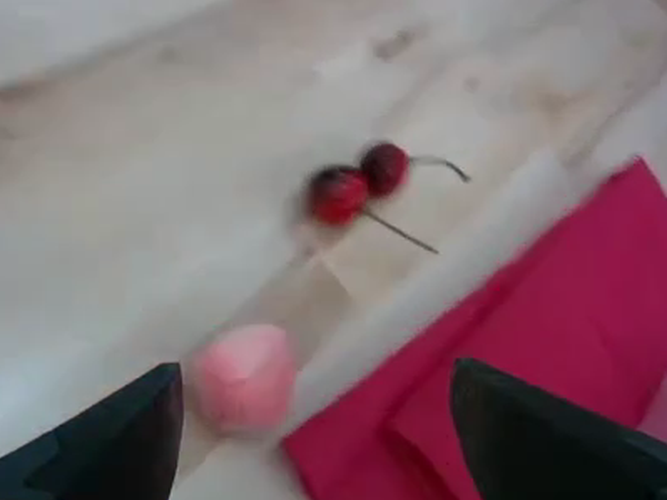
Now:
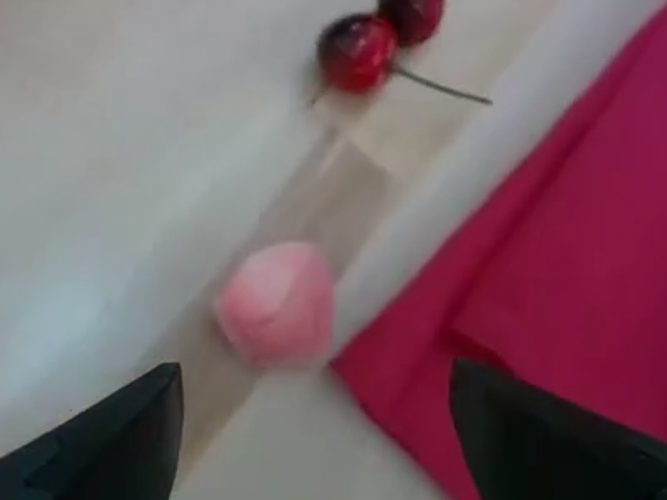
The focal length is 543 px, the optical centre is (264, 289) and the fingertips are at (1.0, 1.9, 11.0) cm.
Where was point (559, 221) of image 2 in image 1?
[484, 353]
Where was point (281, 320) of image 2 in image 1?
[252, 385]
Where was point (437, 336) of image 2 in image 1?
[378, 430]
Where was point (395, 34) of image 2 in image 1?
[369, 186]
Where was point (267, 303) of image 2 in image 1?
[242, 368]
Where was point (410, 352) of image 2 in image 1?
[354, 439]
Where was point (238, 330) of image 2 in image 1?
[212, 388]
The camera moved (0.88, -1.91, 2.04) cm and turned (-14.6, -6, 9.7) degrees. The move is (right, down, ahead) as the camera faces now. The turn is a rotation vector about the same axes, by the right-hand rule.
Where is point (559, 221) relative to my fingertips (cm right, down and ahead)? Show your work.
Same point in image 1: (484, 353)
Lens distortion: small
Without the rotation = (484, 353) rotated by (14.6, 6, -9.7) degrees = (553, 168)
Parallax in y = 168 − 221 = -53 px
Pixels from centre = 168 − 289 = -121 px
Depth = (focal length × move down − pixels from centre × move ahead) / parallax = (543 × (-1.91) − (-121) × 2.04) / (-53) = (-1037.13 − (-246.84)) / (-53) = -790.29 / (-53) = 14.9 cm
Right of the camera = (x − centre x) × depth / focal length = (559 − 264) × 14.9 / 543 = 8.1 cm
Down from the camera = (y − centre y) × depth / focal length = (221 − 289) × 14.9 / 543 = -1.9 cm
Offset = (right, down, depth) − fingertips = (8.1, -1.9, 14.9) − (1.0, 1.9, 11.0) = (7.1, -3.8, 3.9) cm
Would closing now pinch that exact spot? no
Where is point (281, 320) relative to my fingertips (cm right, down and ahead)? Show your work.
Same point in image 1: (252, 385)
Lens distortion: small
Without the rotation = (252, 385) rotated by (14.6, 6, -9.7) degrees = (313, 242)
Parallax in y = 242 − 320 = -78 px
Pixels from centre = 242 − 289 = -47 px
Depth = (focal length × move down − pixels from centre × move ahead) / parallax = (543 × (-1.91) − (-47) × 2.04) / (-78) = (-1037.13 − (-95.88)) / (-78) = -941.25 / (-78) = 12.1 cm
Right of the camera = (x − centre x) × depth / focal length = (281 − 264) × 12.1 / 543 = 0.4 cm
Down from the camera = (y − centre y) × depth / focal length = (320 − 289) × 12.1 / 543 = 0.7 cm
Offset = (right, down, depth) − fingertips = (0.4, 0.7, 12.1) − (1.0, 1.9, 11.0) = (-0.6, -1.2, 1.1) cm
Would closing now pinch that exact spot? maybe
